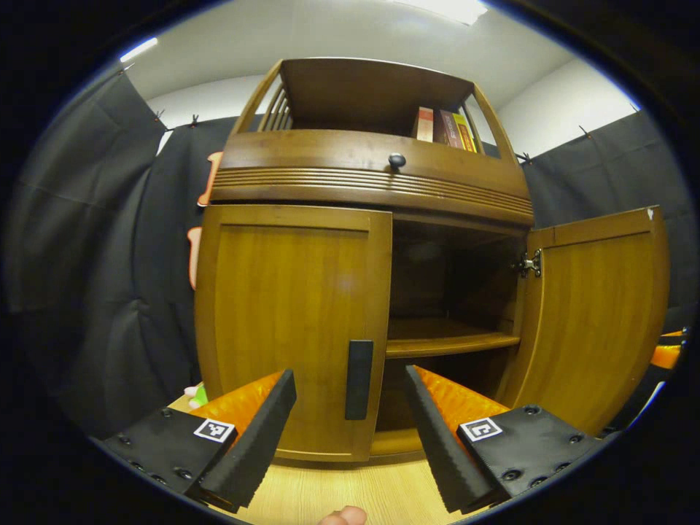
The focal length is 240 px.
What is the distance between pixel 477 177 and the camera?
331 mm

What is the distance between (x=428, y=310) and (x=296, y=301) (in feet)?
1.583

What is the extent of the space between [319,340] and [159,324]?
33.84 inches

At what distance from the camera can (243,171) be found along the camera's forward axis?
0.307m

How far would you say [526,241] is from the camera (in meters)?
0.336

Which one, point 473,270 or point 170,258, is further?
point 170,258

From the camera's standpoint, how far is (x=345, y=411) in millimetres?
273

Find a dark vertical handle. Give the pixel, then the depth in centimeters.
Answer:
(359,379), 27.9 centimeters

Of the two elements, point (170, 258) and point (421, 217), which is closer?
point (421, 217)

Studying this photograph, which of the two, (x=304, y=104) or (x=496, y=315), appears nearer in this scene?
(x=496, y=315)

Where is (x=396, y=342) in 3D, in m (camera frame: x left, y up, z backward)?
(-0.076, -0.148, -0.356)

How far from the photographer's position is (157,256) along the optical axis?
0.711 metres

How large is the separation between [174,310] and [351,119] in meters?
1.109

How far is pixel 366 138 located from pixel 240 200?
0.742ft

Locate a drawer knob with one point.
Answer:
[397,160]

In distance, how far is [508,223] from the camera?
1.085 ft

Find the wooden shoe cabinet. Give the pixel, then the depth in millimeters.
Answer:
(365, 182), 315 millimeters

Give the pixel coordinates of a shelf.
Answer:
(445, 339)

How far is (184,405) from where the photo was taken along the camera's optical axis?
1.434ft

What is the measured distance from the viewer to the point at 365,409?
0.273 metres

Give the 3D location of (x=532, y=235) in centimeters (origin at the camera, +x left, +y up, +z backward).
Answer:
(-32.2, 5.6, -31.8)
